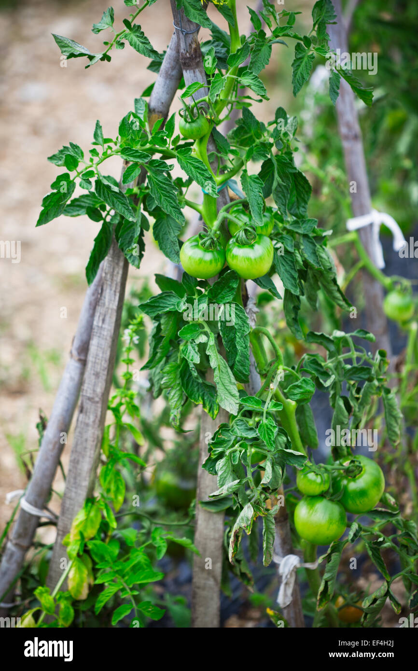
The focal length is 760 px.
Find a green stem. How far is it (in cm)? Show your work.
Pixel: (316, 584)
Edge pixels: (304, 541), (330, 626)
Size in pixels = sqrt((330 - 304)**2 + (626 - 541)**2) = 89 px
Real size ~ 11.8 cm
Distance = focal length * real size / size in pixels = 760 * 11.8 / 89 = 100.8 cm
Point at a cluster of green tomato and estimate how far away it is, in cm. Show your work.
Pixel: (233, 251)
Edge pixels: (182, 265), (268, 237)
Size in pixels = sqrt((268 - 182)**2 + (265 - 237)**2) = 90 px
Real size ~ 9.6 cm
Distance = focal length * real size / size in pixels = 760 * 9.6 / 90 = 81.1 cm
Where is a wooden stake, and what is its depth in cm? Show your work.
Pixel: (103, 352)
Edge pixels: (51, 585), (172, 37)
Size in pixels = sqrt((172 - 51)**2 + (585 - 37)**2) = 561 px
Real size ~ 73.9 cm
Distance = focal length * real size / size in pixels = 760 * 73.9 / 561 = 100.1 cm
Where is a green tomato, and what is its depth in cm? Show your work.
Pixel: (319, 520)
Edge pixels: (294, 510), (345, 529)
Size in pixels = sqrt((345 - 294)**2 + (529 - 510)**2) = 54 px
Real size ~ 6.3 cm
Distance = focal length * real size / size in pixels = 760 * 6.3 / 54 = 88.7 cm
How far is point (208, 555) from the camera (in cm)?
102.9
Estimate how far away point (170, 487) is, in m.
1.412
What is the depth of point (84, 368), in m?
1.046
